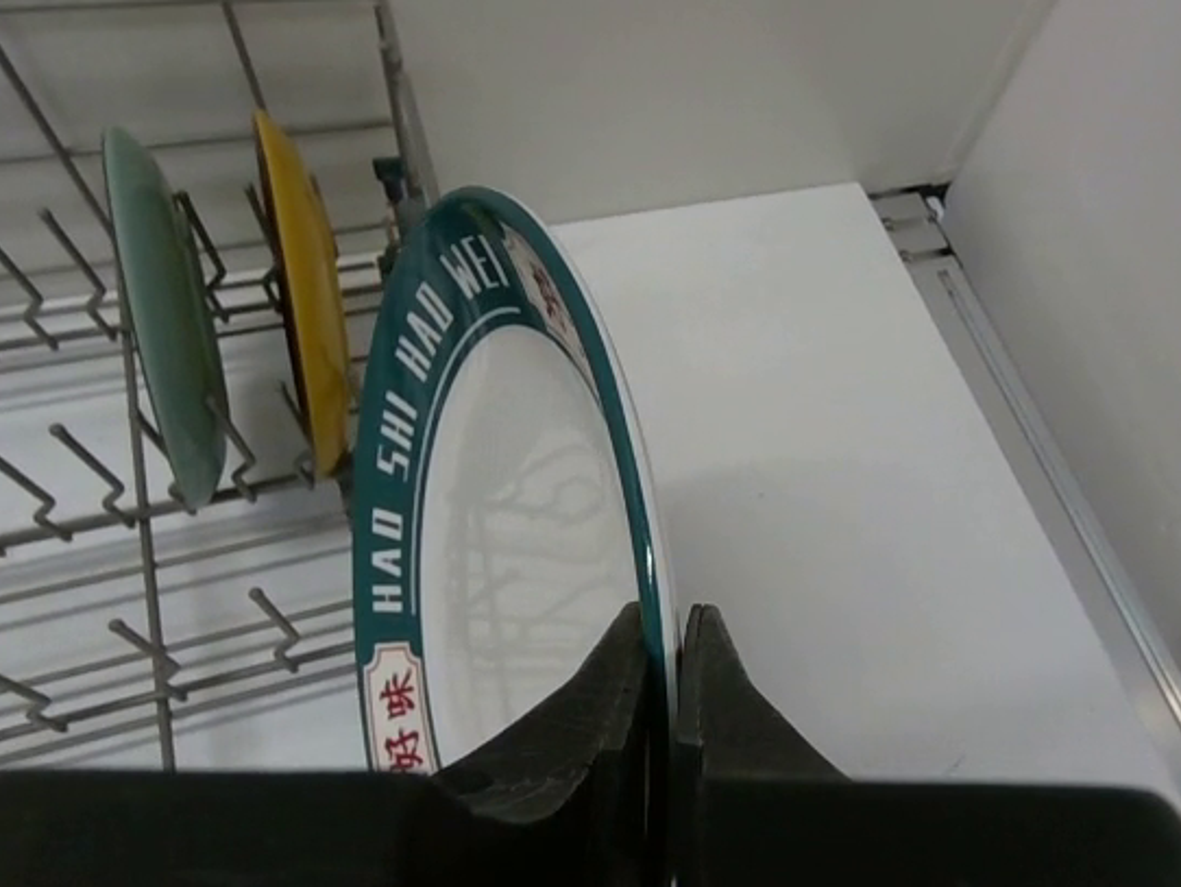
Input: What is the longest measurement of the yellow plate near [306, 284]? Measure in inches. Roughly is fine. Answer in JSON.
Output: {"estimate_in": 5}
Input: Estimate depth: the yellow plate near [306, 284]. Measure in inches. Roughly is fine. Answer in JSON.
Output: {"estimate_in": 12}
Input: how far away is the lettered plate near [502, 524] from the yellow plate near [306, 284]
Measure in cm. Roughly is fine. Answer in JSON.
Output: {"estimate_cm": 14}
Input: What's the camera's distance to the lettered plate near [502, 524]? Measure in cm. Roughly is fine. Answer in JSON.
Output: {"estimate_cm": 23}
